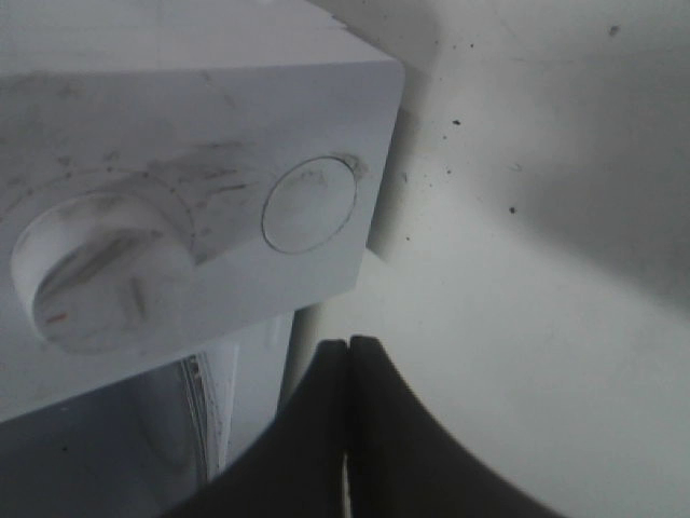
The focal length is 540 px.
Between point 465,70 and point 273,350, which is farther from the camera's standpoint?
point 273,350

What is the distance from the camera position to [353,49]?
16.0 centimetres

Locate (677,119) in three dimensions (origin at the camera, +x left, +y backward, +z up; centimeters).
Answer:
(-7.5, -12.2, 2.7)

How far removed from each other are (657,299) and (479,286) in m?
0.056

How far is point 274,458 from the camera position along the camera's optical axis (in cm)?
7.3

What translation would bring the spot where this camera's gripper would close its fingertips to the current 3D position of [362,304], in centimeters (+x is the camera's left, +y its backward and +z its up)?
(-0.8, -11.8, 0.2)

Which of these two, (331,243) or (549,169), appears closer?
(549,169)

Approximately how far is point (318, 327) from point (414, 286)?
8.2 cm

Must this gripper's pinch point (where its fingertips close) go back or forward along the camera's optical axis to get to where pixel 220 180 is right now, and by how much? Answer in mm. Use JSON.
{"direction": "forward", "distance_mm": 23}

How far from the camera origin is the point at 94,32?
0.128m

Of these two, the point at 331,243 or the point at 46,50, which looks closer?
the point at 46,50

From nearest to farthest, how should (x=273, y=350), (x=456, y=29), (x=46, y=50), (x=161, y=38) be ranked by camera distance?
(x=46, y=50), (x=161, y=38), (x=456, y=29), (x=273, y=350)

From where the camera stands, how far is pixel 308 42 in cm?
15.6

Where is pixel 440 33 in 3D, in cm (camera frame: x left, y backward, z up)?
(-3.0, -17.1, 6.4)

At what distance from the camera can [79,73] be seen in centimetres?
11.0

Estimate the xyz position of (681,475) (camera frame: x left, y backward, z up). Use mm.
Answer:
(-87, -139, -61)

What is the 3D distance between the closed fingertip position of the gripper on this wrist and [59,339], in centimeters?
6.5

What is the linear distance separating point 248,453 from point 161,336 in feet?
0.320

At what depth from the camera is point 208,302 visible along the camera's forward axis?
16.6cm

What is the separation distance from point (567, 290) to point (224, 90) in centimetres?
10.8

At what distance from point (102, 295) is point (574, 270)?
4.80 inches

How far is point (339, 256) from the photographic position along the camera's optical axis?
191mm

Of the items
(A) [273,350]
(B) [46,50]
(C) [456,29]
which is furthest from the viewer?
(A) [273,350]

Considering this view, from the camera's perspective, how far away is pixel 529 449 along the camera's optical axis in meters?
0.179

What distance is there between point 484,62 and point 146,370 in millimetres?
139

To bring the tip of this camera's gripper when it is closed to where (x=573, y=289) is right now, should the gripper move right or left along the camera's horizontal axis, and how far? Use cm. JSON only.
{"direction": "right", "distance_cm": 6.4}

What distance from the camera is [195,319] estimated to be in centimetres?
16.7
